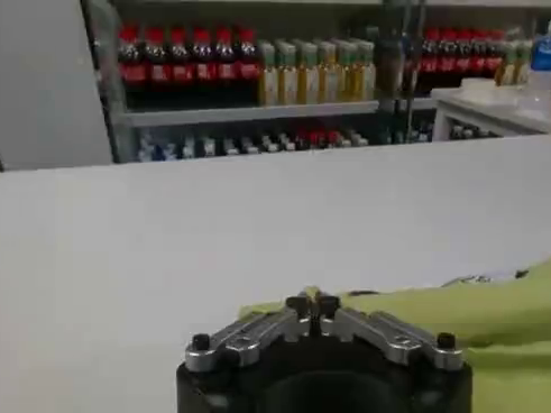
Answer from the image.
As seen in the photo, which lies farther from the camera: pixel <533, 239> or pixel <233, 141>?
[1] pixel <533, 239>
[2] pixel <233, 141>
2
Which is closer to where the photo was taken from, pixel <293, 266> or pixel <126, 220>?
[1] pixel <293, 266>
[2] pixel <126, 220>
1
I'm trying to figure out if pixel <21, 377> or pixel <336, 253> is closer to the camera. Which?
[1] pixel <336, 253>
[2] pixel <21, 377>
2
